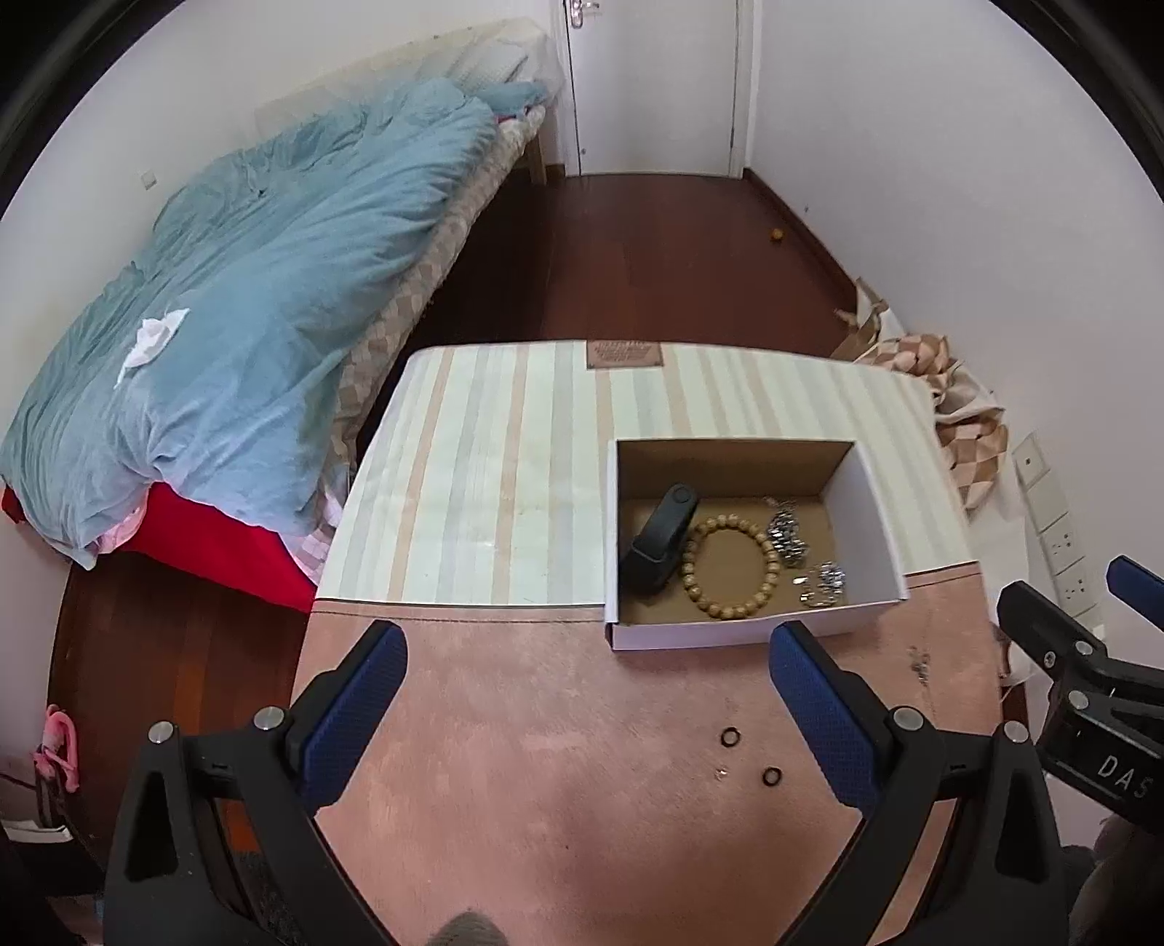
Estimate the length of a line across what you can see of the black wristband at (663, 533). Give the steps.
Actual span ≈ 7.9 cm
Endpoints: (635, 594), (687, 485)
Apparent span = √((687 - 635)² + (594 - 485)²) = 121 px
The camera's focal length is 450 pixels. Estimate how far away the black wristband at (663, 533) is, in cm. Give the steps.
Distance from the camera = focal length · actual span / apparent span = 450 · 7.9 / 121 = 29.4 cm
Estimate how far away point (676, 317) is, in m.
1.168
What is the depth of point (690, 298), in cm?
121.7
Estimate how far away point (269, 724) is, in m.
0.060
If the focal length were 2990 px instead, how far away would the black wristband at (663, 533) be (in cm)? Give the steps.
Distance from the camera = focal length · actual span / apparent span = 2990 · 7.9 / 121 = 195.2 cm
